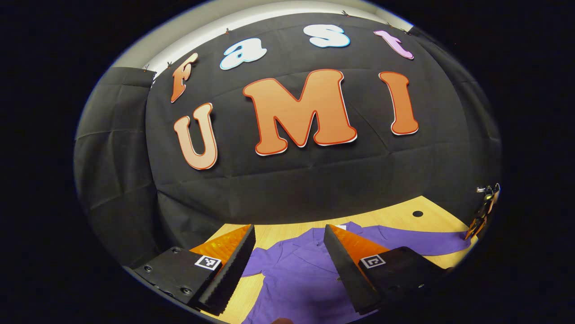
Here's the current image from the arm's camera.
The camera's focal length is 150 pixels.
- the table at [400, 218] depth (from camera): 473 millimetres
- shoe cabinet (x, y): not in view
